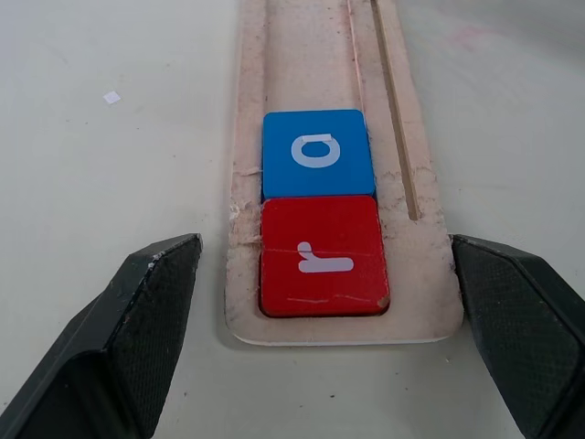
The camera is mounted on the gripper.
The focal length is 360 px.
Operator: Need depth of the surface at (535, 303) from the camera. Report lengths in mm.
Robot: 66 mm
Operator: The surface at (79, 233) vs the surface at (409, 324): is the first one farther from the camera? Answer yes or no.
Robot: Yes
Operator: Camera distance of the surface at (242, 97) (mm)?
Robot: 123 mm
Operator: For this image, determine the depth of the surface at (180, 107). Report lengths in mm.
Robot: 131 mm
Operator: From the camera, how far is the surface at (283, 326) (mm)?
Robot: 88 mm
